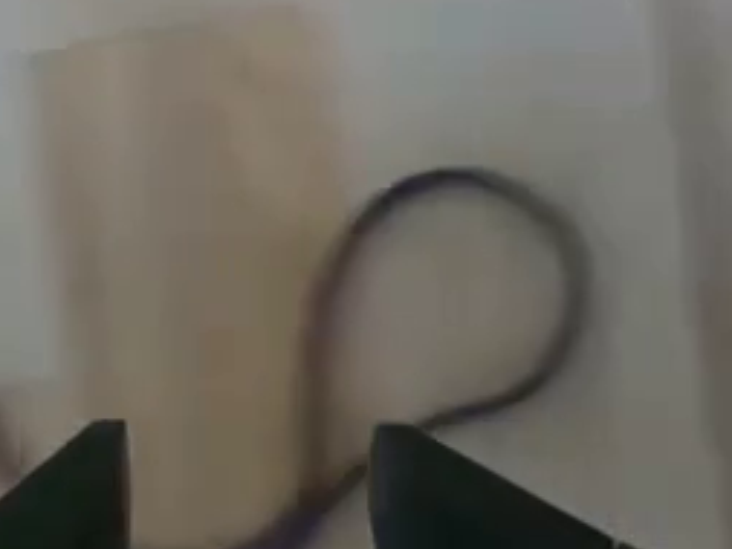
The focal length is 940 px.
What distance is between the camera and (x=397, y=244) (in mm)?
136

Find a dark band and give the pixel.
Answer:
(316, 379)

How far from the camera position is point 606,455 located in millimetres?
139

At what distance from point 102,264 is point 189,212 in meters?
0.015

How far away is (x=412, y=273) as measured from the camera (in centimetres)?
13.6

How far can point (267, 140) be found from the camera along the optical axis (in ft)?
0.439

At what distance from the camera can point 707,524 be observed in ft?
0.461

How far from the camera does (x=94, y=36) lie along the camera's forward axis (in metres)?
0.132

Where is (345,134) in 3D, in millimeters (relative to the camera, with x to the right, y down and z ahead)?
(-3, -20, 134)

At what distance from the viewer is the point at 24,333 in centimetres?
13.4

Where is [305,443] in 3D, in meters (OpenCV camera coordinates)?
(-0.009, 0.025, 0.137)

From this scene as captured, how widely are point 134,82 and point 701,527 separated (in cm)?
10.1

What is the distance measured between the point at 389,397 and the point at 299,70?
0.158 feet

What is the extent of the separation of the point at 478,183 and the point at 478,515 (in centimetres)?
6.2

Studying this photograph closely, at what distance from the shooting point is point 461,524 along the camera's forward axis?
0.083 metres
